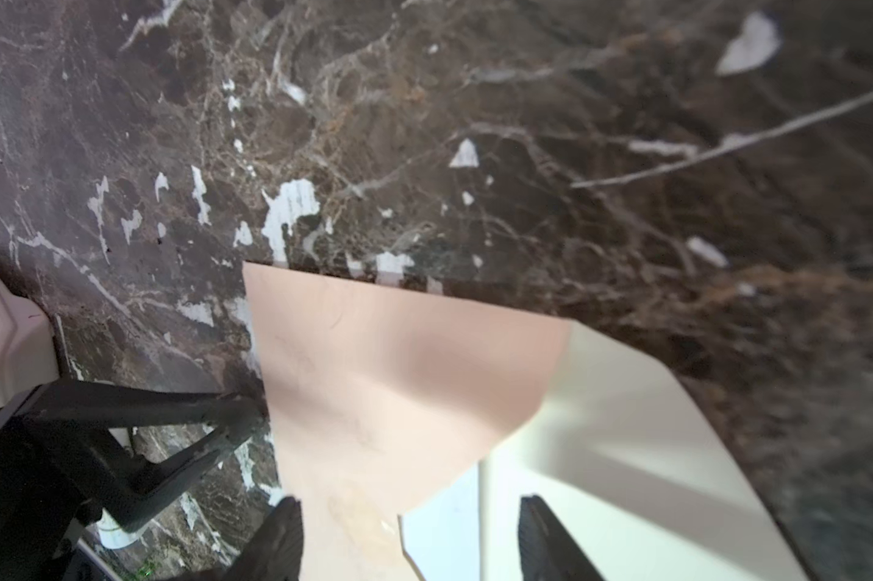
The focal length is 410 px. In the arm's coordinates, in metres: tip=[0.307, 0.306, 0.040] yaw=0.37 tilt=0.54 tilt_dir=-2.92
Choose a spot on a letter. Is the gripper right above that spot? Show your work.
Letter: at (444, 528)
Spot straight below the gripper: (449, 412)
Offset right in the picture ~ 0.001 m
Offset up in the picture ~ -0.042 m
Picture right, in the arm's axes = (cos(yaw), sin(yaw)) = (cos(0.37), sin(0.37)) = (0.932, 0.362)
Picture up, in the arm's axes = (-sin(yaw), cos(yaw)) = (-0.362, 0.932)
Move = offset right * picture right + offset up * picture up = 0.001 * (0.932, 0.362) + (-0.042) * (-0.362, 0.932) = (0.016, -0.039) m
Target = tip + move = (0.307, 0.306) + (0.016, -0.039) = (0.323, 0.267) m
Length of the move = sqrt(0.016**2 + (-0.039)**2) = 0.042 m
Lined up (within 0.02 m)? 0.042 >= 0.02, so no
